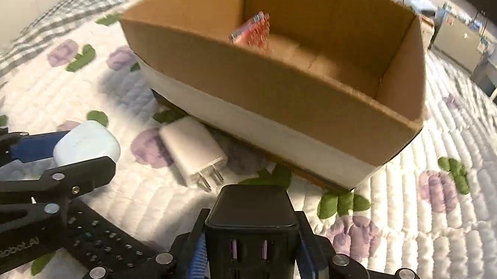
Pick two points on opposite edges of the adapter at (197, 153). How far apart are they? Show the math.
True span ~ 3.8 cm
Edge pixels: (175, 166), (217, 143)
Span in pixels = sqrt((217 - 175)**2 + (166 - 143)**2) = 48 px
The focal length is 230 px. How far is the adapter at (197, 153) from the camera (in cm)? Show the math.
Depth = focal length * true span / span in pixels = 230 * 3.8 / 48 = 18.2 cm
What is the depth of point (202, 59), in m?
0.124
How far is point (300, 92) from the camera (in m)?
0.108
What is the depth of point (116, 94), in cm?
20.1
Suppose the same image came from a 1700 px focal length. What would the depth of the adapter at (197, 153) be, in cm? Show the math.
Depth = focal length * true span / span in pixels = 1700 * 3.8 / 48 = 134.6 cm
